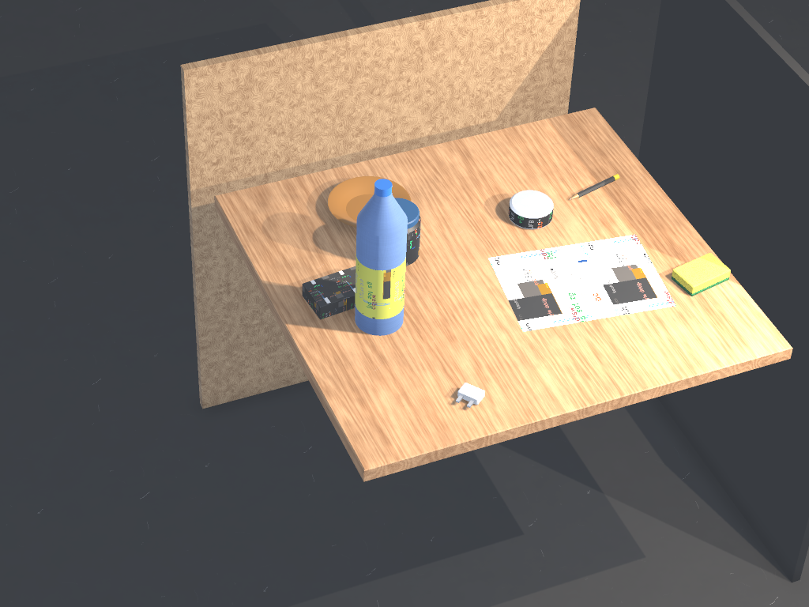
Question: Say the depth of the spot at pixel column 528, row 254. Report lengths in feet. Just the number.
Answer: 11.7

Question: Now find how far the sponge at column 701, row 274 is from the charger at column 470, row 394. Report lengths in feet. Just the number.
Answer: 1.8

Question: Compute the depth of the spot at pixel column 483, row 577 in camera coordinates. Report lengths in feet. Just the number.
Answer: 12.8

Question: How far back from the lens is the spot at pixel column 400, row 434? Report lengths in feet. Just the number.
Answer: 10.5

